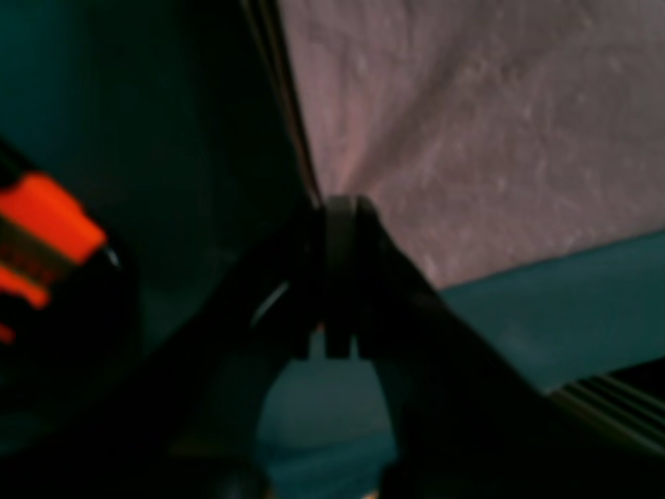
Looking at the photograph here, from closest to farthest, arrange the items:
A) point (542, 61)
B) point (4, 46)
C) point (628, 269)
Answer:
point (4, 46) → point (542, 61) → point (628, 269)

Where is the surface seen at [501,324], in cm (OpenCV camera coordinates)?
(7.6, 3.3, 16.7)

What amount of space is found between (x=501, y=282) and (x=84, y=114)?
0.538 feet

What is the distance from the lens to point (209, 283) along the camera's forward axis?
0.422 ft

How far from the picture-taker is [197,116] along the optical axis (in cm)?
11.9

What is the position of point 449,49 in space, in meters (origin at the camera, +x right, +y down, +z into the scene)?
(0.042, -0.071, 0.134)

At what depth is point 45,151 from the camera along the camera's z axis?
0.109 metres

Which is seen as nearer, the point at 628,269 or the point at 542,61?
the point at 542,61

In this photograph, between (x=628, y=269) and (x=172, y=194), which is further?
(x=628, y=269)

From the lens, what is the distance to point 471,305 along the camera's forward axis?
160mm

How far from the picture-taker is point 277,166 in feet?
0.419

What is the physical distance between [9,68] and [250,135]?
0.067 meters

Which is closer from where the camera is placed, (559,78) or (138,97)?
(138,97)

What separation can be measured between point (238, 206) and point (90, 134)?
0.156 ft

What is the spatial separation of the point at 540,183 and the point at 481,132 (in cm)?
3.7

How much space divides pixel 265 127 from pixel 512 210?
0.104 metres

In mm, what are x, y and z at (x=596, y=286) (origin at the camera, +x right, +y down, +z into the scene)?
(126, 18, 178)

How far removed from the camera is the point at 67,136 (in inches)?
4.33

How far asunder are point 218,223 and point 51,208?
1.78 inches

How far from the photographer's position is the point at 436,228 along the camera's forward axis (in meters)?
0.146

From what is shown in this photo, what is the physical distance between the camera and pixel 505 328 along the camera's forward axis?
0.168 metres

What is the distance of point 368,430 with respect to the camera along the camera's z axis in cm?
15.6

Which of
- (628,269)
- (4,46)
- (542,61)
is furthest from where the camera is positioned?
(628,269)
